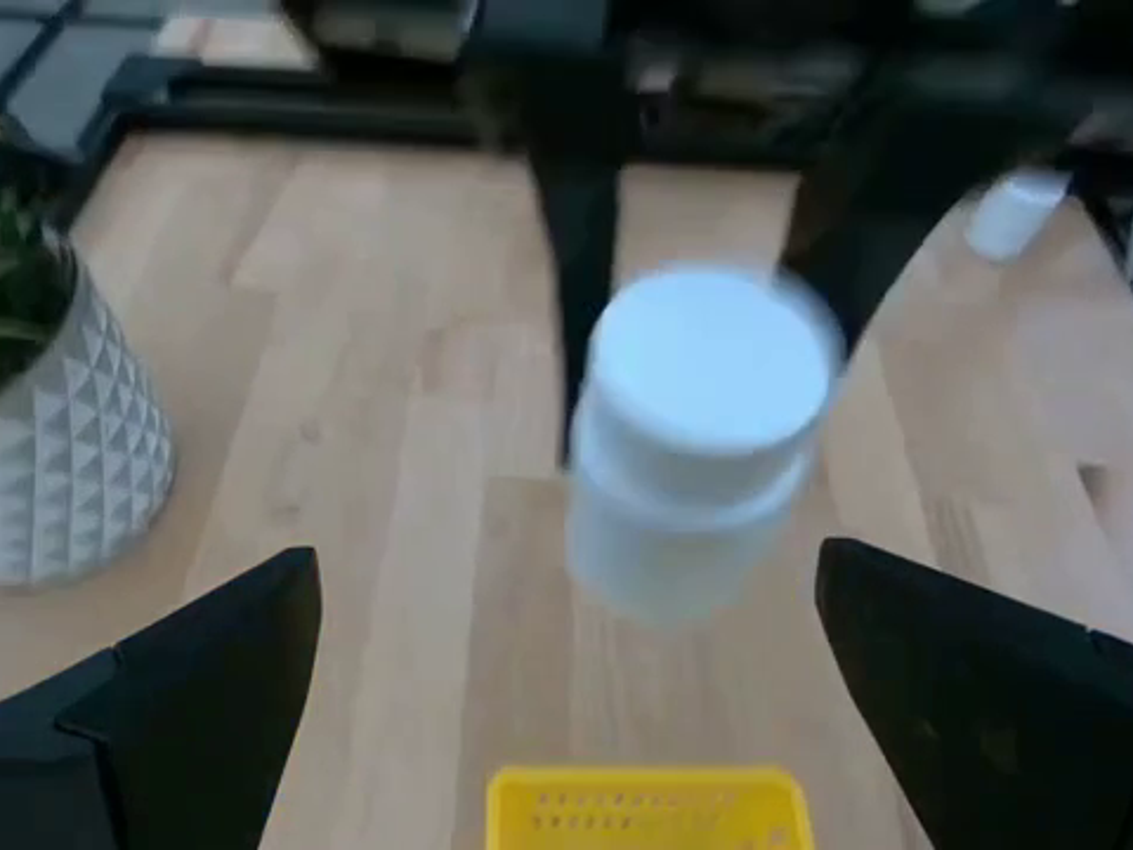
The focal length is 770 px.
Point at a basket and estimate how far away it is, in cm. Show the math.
Pixel: (560, 806)
Edge pixels: (489, 808), (806, 808)
Apparent size = 806 - 489 = 317 px
Real size: about 11.1 cm
Distance = focal length * real size / apparent size = 770 * 11.1 / 317 = 27.0 cm
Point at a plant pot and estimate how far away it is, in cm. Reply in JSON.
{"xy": [12, 492], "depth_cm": 30.7}
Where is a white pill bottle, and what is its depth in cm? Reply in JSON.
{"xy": [711, 376], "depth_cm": 10.8}
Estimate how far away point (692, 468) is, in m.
0.11
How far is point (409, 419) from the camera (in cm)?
43.6
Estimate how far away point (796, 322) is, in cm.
11.4
